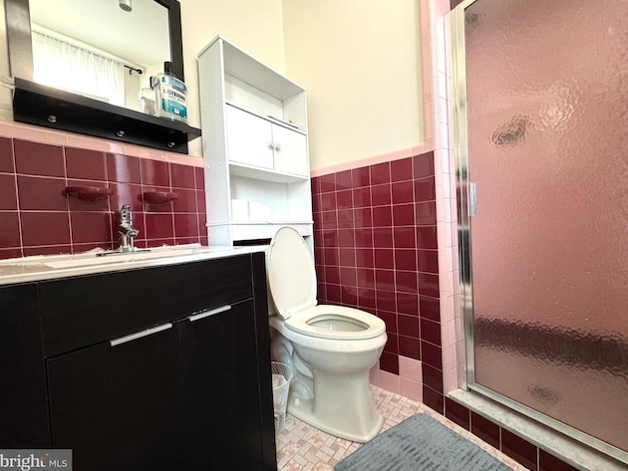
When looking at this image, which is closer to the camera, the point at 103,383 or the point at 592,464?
the point at 103,383

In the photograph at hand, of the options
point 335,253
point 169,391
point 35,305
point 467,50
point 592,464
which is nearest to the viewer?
point 35,305

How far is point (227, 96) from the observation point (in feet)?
4.75

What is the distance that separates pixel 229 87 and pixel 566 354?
194 centimetres

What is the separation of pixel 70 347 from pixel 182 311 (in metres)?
0.23

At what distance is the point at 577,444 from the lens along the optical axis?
36.6 inches

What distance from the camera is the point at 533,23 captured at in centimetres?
100

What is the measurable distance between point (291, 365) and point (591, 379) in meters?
1.18

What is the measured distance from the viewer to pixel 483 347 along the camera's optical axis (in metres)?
1.20

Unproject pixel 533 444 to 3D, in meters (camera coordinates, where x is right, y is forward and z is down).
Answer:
(0.79, 0.96, 0.75)

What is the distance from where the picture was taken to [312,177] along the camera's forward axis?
1.70 m

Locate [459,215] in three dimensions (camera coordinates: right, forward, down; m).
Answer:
(0.67, 1.23, -0.09)

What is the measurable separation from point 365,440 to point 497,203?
1.12 metres

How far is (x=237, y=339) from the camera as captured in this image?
851mm

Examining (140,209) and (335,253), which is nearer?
(140,209)

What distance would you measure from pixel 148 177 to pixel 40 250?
0.44 metres

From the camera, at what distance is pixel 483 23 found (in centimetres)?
112

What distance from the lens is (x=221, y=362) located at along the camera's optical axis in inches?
31.7

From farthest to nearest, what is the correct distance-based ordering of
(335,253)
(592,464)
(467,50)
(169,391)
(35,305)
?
(335,253) > (467,50) > (592,464) > (169,391) > (35,305)

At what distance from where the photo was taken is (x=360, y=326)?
124 cm

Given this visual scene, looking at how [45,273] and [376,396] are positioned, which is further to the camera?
[376,396]

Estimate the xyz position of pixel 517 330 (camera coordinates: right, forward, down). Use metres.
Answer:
(0.84, 1.10, 0.39)

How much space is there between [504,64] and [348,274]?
1.19 m
